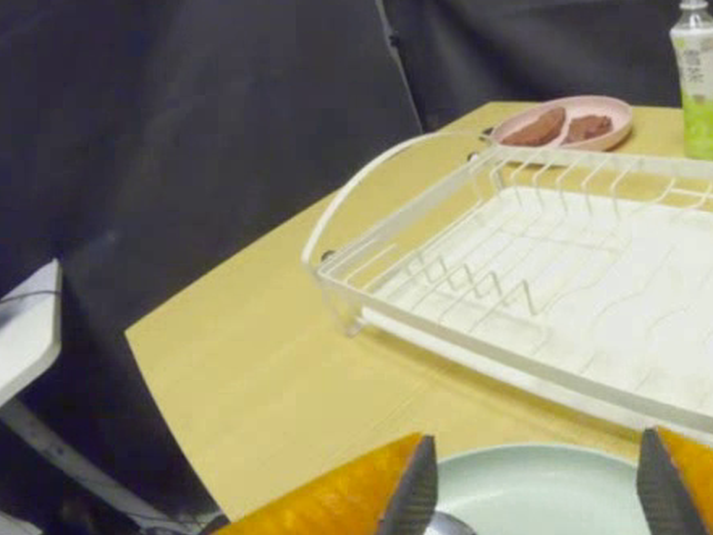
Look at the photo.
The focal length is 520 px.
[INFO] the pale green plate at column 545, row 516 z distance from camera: 224 mm
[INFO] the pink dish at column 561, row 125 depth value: 694 mm
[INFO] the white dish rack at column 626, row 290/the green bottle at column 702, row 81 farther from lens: the green bottle
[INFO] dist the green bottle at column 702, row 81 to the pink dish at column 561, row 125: 279 mm
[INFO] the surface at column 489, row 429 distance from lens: 302 mm
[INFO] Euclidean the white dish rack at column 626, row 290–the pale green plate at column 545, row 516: 208 mm
